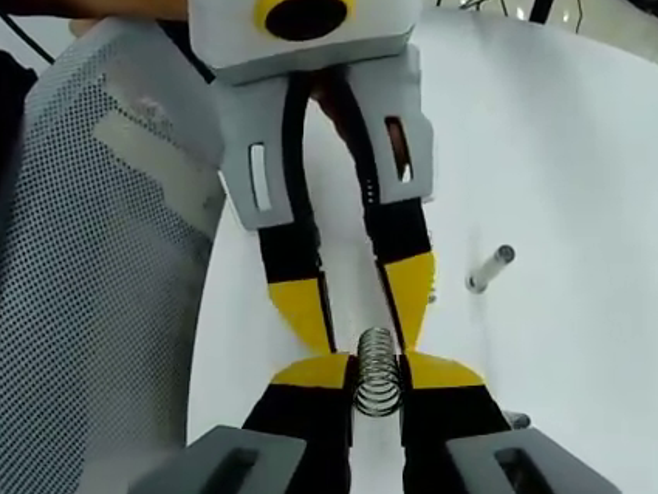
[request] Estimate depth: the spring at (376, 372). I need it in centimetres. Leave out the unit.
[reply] 11.8
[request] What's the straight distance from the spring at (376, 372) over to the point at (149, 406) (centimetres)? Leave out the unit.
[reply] 20.9
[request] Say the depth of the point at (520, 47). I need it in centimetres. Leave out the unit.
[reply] 33.0
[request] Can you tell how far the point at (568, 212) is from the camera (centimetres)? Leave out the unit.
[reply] 23.1
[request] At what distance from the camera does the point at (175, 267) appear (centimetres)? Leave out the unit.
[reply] 26.5
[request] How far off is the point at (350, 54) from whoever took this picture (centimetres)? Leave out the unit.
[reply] 10.3
